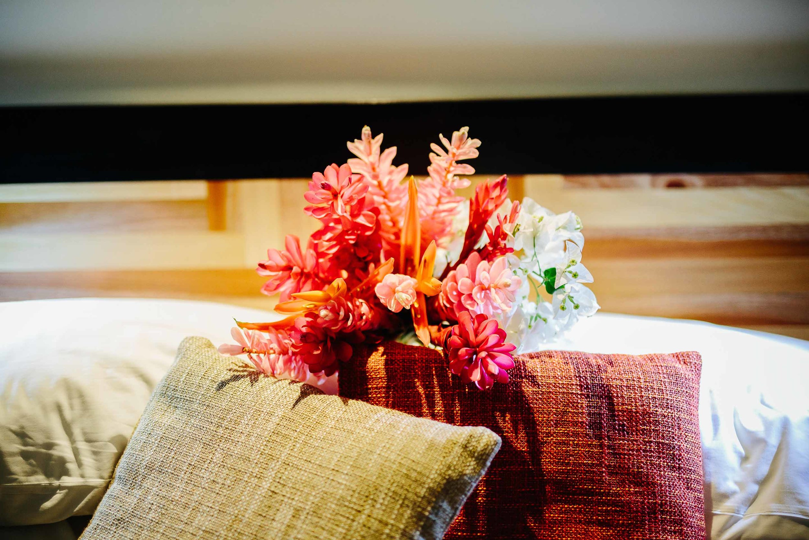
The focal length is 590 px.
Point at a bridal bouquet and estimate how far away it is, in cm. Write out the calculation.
Location: (416, 269)
Edge pixels: (264, 285), (578, 253)
Size in pixels = √((578 - 264)² + (285 - 253)²) = 316 px
Physical size ≈ 36.1 cm
Depth = focal length × physical size / size in pixels = 590 × 36.1 / 316 = 67.4 cm
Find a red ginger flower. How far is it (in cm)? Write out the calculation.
Location: (381, 184)
Edge pixels: (365, 127), (395, 252)
Size in pixels = √((395 - 365)² + (252 - 127)²) = 129 px
Physical size ≈ 15.4 cm
Depth = focal length × physical size / size in pixels = 590 × 15.4 / 129 = 70.4 cm
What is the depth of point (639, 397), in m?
0.665
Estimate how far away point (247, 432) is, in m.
0.621
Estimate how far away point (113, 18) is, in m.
0.984
